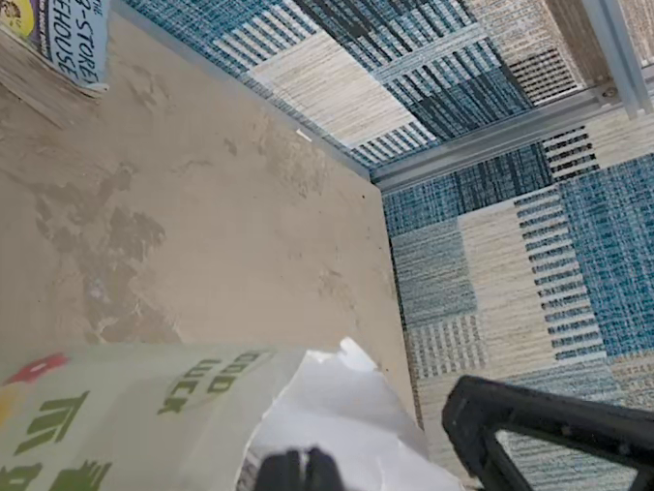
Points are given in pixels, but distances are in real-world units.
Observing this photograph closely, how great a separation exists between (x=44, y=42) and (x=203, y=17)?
0.782 feet

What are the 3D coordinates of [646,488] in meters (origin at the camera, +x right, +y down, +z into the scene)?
(0.093, 0.064, 0.210)

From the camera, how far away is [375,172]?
1022 millimetres

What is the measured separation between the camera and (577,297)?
87.4 cm

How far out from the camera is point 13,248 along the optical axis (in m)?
0.423

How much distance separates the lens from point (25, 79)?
43.0cm

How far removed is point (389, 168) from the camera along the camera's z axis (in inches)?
40.00

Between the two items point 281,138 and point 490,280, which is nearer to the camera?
point 281,138

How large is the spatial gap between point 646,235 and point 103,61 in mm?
687

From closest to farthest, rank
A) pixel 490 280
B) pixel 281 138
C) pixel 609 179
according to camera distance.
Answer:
pixel 281 138, pixel 609 179, pixel 490 280

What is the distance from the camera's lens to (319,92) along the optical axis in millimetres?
808

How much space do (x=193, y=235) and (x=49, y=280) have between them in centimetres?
16.2

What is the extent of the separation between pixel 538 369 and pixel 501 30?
0.409 metres

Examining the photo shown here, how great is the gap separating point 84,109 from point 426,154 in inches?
24.78

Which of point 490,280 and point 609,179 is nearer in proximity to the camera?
point 609,179

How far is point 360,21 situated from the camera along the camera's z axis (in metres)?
0.695

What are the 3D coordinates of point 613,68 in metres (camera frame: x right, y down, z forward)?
(0.325, -0.193, 0.732)

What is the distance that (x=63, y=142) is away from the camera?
1.563 feet

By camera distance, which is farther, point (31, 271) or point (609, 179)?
point (609, 179)

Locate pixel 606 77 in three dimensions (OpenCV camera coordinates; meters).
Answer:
(0.369, -0.214, 0.856)

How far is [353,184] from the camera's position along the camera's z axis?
3.002ft

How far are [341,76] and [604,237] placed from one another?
0.394m

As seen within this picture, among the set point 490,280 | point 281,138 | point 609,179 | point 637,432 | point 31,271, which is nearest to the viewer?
point 637,432
